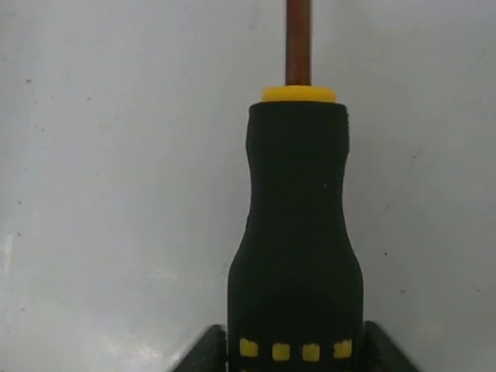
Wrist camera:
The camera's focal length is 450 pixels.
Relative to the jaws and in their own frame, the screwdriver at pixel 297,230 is 0.0 cm right, 3.4 cm up and 0.7 cm back.
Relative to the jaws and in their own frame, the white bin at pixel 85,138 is 5.0 cm left, 3.6 cm up and 3.1 cm forward.
